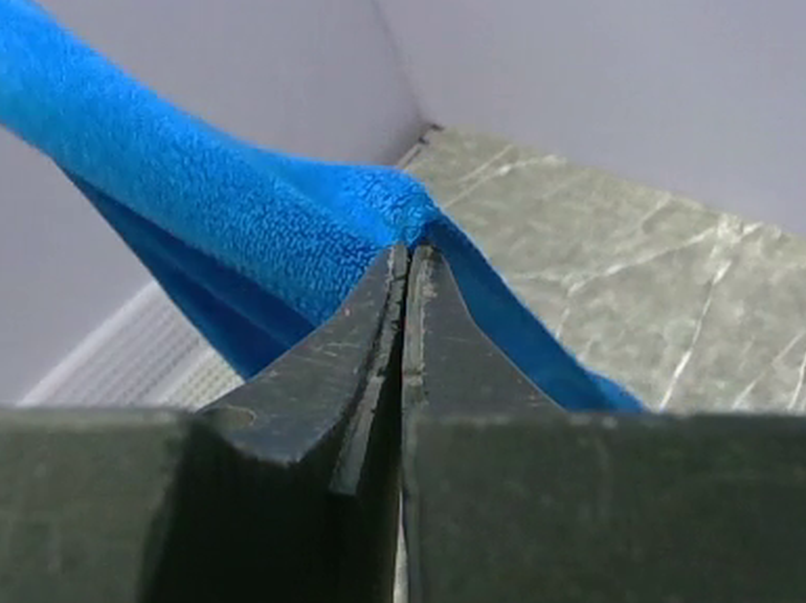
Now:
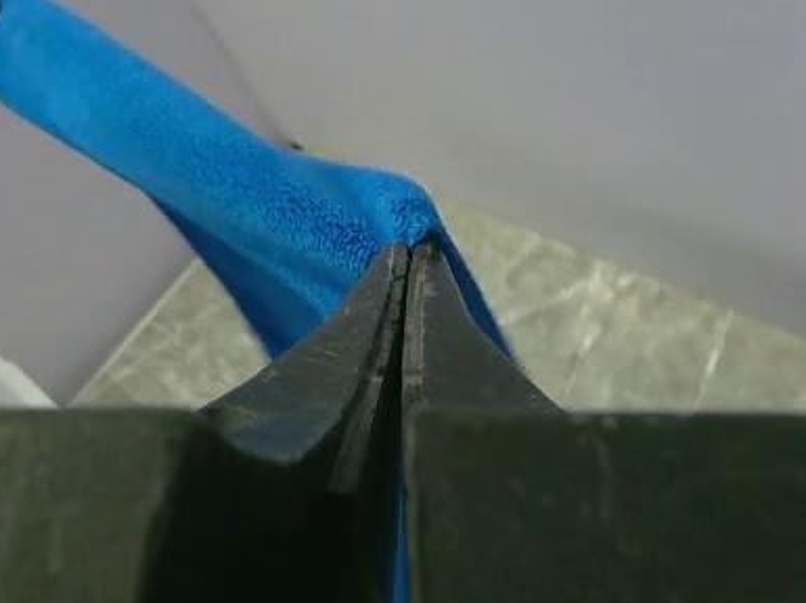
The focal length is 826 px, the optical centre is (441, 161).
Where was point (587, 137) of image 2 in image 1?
[739, 89]
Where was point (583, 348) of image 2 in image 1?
[716, 278]
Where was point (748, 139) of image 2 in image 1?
out of view
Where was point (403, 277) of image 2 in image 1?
on the gripper
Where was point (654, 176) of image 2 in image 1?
[795, 122]
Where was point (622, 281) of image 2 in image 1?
[747, 229]
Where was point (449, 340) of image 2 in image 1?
on the gripper
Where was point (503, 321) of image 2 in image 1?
[642, 258]
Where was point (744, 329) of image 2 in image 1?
out of view
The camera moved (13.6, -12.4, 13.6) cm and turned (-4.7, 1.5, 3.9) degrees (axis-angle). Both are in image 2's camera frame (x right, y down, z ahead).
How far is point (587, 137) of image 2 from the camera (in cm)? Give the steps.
Same point in image 1: (739, 89)
Lens distortion: small
Without the rotation = (739, 89) rotated by (4.7, -1.5, -3.9) degrees = (710, 2)
Parallax in y = 2 - 137 = -135 px
Pixels from centre = 2 - 161 = -159 px
Depth = (focal length * move down - pixels from centre * move ahead) / parallax = (826 * (-12.4) - (-159) * 13.6) / (-135) = (-10242.4 - (-2162.4)) / (-135) = -8080 / (-135) = 59.9 cm
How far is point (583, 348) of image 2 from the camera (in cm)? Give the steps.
Same point in image 1: (716, 278)
Lens distortion: small
Without the rotation = (716, 278) rotated by (4.7, -1.5, -3.9) degrees = (695, 191)
Parallax in y = 191 - 348 = -157 px
Pixels from centre = 191 - 161 = 30 px
Depth = (focal length * move down - pixels from centre * move ahead) / parallax = (826 * (-12.4) - 30 * 13.6) / (-157) = (-10242.4 - 408) / (-157) = -10650.4 / (-157) = 67.8 cm
